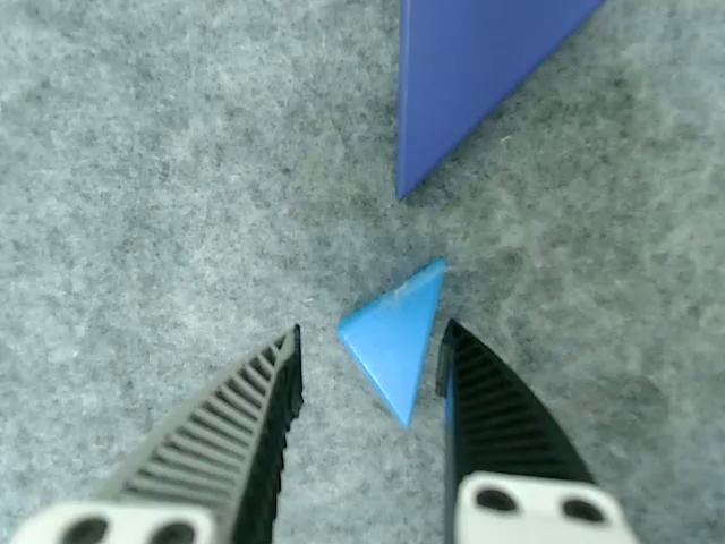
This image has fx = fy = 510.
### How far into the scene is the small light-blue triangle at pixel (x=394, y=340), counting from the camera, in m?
0.137 m

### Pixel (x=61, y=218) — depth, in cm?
13.8 cm

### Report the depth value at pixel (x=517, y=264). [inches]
5.5 in

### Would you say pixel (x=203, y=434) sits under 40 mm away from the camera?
no

